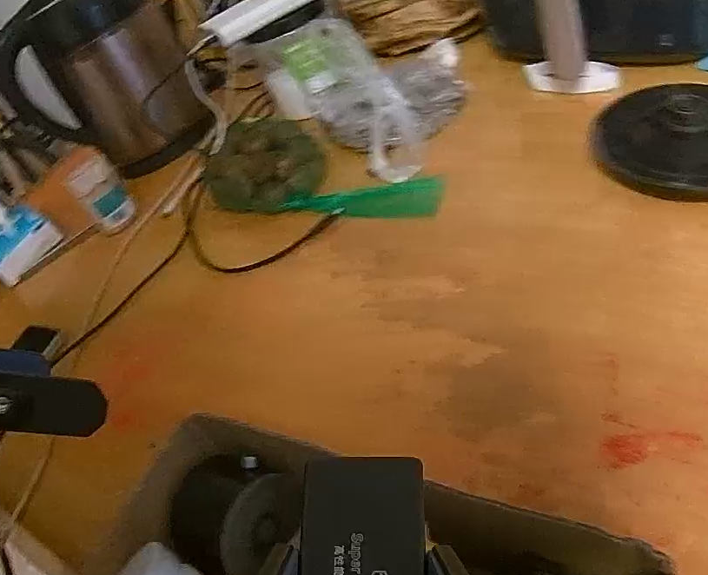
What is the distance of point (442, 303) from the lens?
0.353 meters

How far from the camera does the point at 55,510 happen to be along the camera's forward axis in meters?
0.345

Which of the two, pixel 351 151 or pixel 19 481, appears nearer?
pixel 19 481

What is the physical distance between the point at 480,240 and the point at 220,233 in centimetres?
21.1

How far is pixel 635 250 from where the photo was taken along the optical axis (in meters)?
0.334

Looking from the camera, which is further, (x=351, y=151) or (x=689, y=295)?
(x=351, y=151)

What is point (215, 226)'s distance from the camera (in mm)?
504

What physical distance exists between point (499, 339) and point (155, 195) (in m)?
0.390

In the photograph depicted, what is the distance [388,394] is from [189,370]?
0.450 ft

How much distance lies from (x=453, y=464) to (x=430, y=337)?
0.080m

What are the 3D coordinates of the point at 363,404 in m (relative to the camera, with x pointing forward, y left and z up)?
(0.320, -0.005, -0.058)

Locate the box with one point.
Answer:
(544, 520)

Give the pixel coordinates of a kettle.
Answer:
(109, 60)

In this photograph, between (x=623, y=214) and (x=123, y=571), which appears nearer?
(x=123, y=571)

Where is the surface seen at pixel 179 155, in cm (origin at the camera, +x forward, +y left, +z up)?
(62.8, 17.4, 13.6)

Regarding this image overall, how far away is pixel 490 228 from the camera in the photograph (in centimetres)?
38.5

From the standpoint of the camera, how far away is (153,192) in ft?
1.966

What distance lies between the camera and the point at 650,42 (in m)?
0.439

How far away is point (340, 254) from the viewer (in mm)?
418
